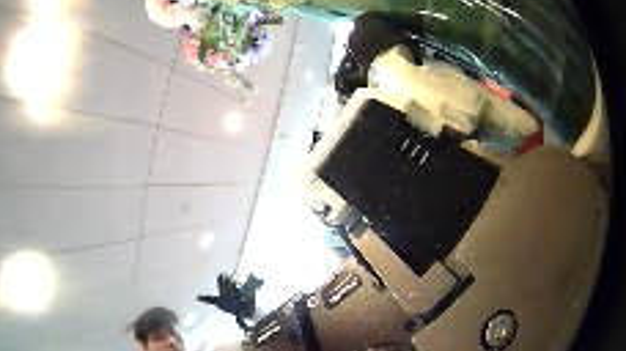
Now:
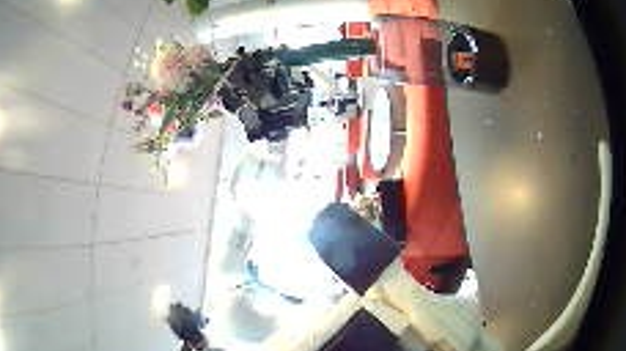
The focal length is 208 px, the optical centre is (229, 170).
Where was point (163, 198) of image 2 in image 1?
[216, 148]
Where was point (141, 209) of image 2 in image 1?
[194, 156]
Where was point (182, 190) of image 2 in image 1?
[235, 143]
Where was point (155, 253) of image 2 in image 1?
[203, 201]
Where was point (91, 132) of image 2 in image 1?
[150, 74]
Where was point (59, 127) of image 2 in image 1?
[117, 67]
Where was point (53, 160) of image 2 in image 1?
[110, 100]
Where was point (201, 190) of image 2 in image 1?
[253, 143]
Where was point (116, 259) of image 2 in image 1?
[166, 203]
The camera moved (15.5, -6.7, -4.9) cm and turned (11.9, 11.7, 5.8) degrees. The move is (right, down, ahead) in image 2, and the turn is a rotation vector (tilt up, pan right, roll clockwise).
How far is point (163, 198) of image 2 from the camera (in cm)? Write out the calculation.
In image 1: (216, 148)
Lens distortion: small
Corrected for the turn = (216, 148) rotated by (-11.9, -11.7, -5.8) degrees = (172, 195)
Parallax in x = 172 − 163 = 9 px, too small to triangulate
Depth ≈ 261.3 cm
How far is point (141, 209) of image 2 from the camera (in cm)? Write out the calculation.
In image 1: (194, 156)
Lens distortion: small
Corrected for the turn = (194, 156) rotated by (-11.9, -11.7, -5.8) degrees = (148, 206)
Parallax in x = 148 − 141 = 7 px, too small to triangulate
Depth ≈ 227.5 cm
